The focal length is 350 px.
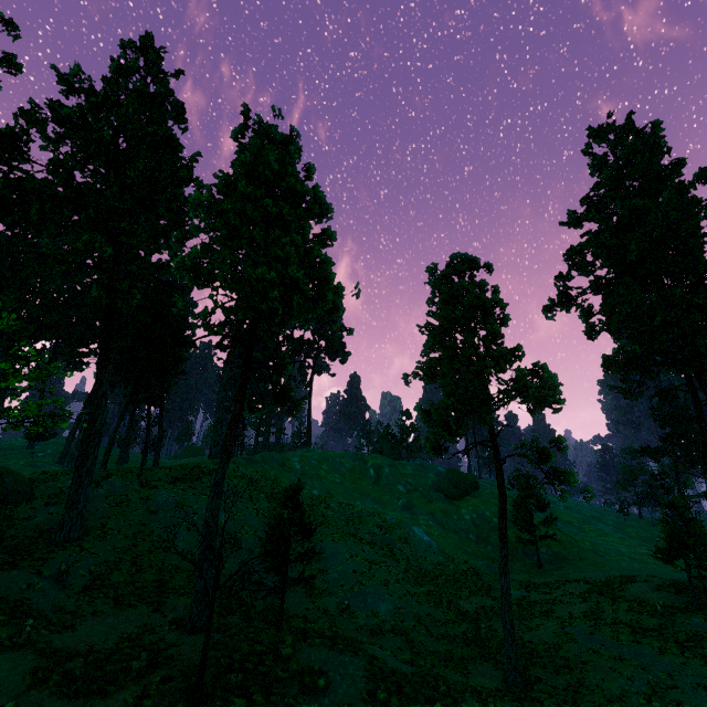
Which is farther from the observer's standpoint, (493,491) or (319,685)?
(493,491)

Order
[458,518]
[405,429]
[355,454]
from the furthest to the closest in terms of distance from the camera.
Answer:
1. [405,429]
2. [355,454]
3. [458,518]

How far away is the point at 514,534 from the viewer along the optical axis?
131ft

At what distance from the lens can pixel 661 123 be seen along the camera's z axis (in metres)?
34.9

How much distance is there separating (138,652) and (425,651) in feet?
49.2

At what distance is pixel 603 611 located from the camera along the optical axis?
22.1 metres

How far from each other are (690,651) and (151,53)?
4907cm

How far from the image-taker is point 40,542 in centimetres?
1797

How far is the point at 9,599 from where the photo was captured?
13.0m

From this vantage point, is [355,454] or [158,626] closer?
[158,626]

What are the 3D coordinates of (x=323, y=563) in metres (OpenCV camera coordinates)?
(-2.14, 14.83, 24.91)

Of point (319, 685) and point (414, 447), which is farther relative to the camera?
point (414, 447)

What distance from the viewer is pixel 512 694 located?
1600cm

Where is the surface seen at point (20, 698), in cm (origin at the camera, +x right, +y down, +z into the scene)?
(-861, 893, 914)

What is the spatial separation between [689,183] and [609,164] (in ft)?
22.7

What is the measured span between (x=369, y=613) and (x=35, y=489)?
976 inches

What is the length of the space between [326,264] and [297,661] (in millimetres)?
15163

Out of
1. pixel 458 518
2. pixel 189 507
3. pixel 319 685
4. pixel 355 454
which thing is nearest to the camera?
pixel 319 685

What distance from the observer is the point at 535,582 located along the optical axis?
3097 centimetres

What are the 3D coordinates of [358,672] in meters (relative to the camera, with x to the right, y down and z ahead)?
(0.16, 10.49, 11.64)

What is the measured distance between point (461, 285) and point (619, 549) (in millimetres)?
39317

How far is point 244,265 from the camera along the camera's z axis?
4422 cm

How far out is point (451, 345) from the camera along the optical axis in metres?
21.0
